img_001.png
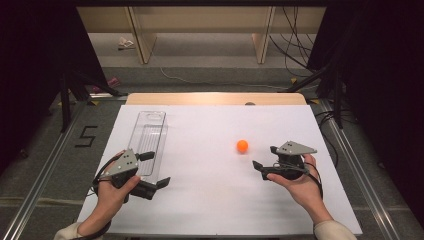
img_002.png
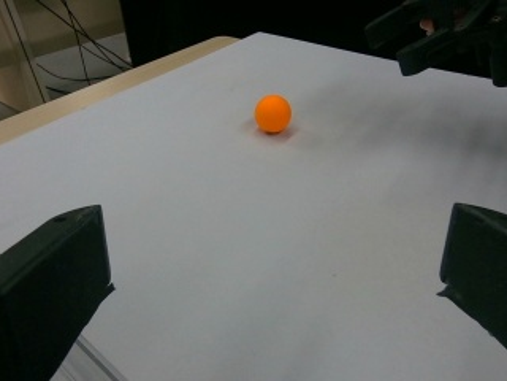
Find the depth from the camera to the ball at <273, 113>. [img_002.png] 36.6 cm.
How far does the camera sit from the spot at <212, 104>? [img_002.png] 44.3 cm.
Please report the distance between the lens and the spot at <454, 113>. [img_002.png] 43.5 cm.
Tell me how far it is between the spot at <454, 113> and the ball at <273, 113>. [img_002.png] 24.2 cm.
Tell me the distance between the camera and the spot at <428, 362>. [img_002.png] 20.1 cm.
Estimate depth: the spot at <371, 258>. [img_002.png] 26.0 cm.
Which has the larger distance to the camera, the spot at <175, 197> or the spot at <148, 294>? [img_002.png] The spot at <175, 197>.
